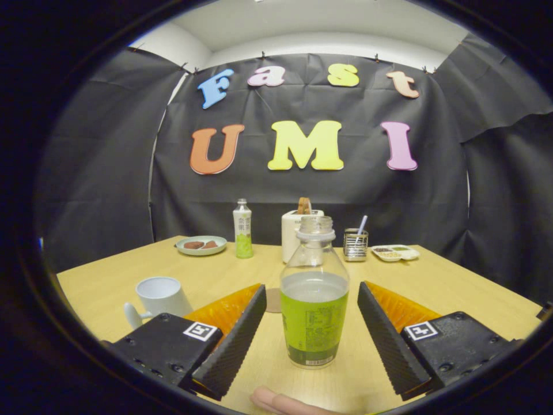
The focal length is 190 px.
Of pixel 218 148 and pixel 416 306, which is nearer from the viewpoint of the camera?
pixel 416 306

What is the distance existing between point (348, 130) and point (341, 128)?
0.113 ft

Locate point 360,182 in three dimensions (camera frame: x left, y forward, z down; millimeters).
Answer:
(-355, 728, -126)

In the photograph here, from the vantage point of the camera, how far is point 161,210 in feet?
3.031

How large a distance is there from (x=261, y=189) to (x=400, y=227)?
65.6 cm

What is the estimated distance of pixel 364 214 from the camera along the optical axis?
28.55 inches

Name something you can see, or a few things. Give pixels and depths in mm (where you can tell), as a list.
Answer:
- metal holder [355, 245]: 499 mm
- white cup [160, 295]
- white toaster [292, 233]
- green plate [201, 245]
- open bottle [314, 291]
- small drink bottle [242, 229]: 585 mm

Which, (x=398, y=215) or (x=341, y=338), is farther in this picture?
(x=398, y=215)

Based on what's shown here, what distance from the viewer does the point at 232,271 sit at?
1.520 ft

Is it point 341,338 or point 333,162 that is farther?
point 333,162

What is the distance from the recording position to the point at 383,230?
0.706 m

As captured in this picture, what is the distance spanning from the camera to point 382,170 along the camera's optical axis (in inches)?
27.76

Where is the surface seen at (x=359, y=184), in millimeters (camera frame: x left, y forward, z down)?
(-347, 729, -114)

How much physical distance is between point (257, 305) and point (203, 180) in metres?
0.869

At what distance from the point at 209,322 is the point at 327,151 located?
0.825 m

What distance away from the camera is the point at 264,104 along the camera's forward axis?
0.860 meters

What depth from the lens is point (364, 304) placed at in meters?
0.113

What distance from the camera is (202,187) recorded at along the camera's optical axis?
87.8 cm
